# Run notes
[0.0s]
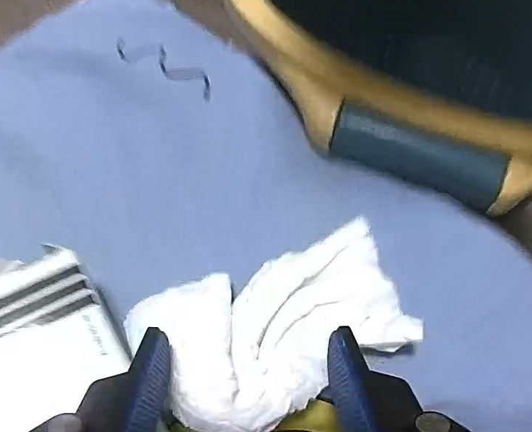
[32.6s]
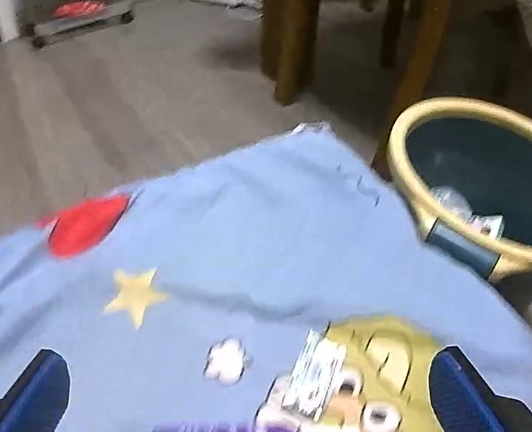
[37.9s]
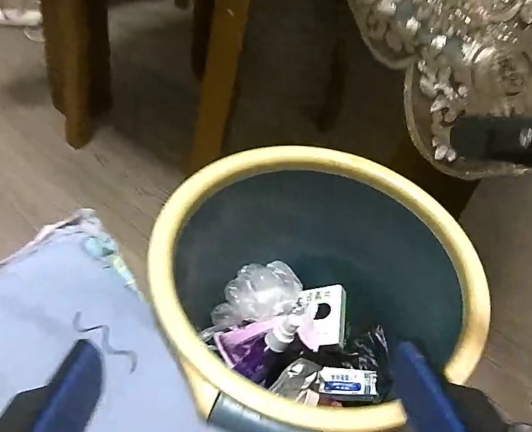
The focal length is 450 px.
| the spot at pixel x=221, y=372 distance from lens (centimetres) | 25.4 |
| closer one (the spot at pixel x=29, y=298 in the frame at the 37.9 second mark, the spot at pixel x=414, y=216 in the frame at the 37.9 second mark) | spot at pixel x=29, y=298 in the frame at the 37.9 second mark |
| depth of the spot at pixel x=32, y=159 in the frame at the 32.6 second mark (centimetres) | 83.5 |
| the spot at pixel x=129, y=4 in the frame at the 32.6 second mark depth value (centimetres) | 133.8 |
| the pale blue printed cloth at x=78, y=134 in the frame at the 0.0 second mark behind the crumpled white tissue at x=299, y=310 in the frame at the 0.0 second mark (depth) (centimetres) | 5.1 |
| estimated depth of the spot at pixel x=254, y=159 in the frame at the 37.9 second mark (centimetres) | 39.9 |
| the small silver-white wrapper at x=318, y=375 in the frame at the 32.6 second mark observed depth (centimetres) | 30.3 |
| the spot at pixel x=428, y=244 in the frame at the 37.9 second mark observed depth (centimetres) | 39.1 |
